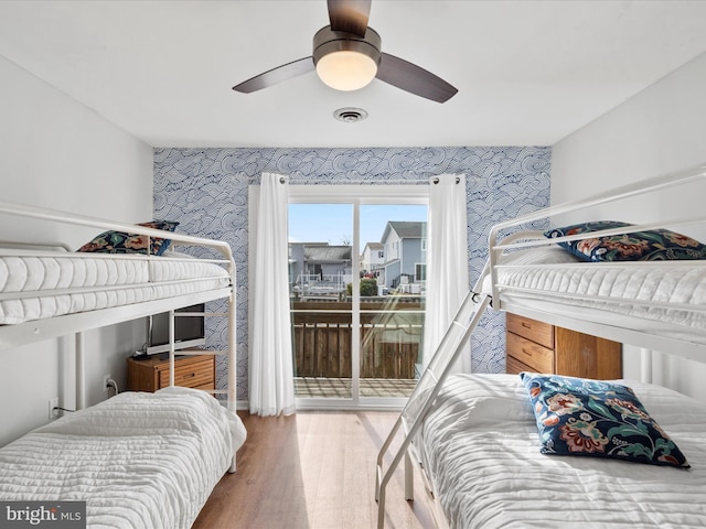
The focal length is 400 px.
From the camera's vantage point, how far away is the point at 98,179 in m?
2.99

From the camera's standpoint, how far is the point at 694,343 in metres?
0.91

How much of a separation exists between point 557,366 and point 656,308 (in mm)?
1970

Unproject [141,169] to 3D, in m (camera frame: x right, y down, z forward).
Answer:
(-1.90, -0.86, 3.60)

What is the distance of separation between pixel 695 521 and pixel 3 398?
311 cm

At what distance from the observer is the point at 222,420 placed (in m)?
2.43

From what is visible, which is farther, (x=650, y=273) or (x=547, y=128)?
(x=547, y=128)

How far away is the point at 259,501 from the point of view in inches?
93.4

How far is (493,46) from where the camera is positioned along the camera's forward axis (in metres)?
2.07

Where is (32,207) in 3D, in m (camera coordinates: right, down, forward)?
(-0.87, -0.15, 1.09)

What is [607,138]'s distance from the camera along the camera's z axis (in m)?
2.92

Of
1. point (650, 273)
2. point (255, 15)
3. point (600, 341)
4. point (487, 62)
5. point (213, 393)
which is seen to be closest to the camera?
point (650, 273)

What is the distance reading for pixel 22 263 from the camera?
45.8 inches

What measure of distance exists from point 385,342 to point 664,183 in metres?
3.20

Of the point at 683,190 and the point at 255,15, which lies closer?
the point at 255,15

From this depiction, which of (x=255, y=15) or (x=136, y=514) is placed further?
(x=255, y=15)

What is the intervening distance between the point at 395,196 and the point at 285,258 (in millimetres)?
1208

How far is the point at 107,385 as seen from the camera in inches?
122

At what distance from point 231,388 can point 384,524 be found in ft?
4.47

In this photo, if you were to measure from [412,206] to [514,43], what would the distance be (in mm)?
1989

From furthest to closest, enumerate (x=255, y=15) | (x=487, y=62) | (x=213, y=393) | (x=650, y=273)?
(x=213, y=393) > (x=487, y=62) > (x=255, y=15) > (x=650, y=273)

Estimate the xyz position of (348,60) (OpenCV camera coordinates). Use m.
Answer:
(-0.02, -0.81, 1.60)

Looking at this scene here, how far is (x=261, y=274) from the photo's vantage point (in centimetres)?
369
